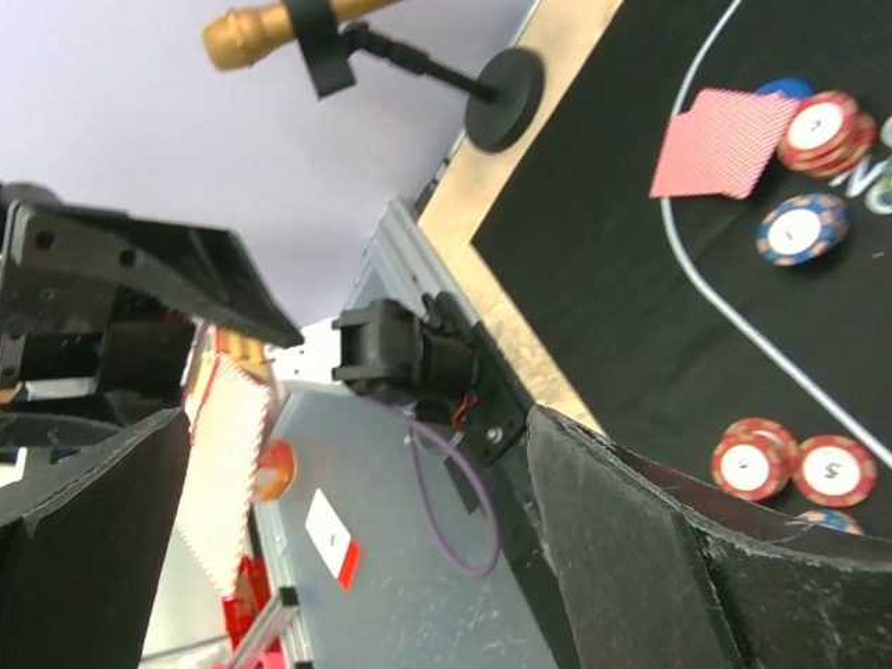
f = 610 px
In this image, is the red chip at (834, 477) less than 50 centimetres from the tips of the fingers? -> yes
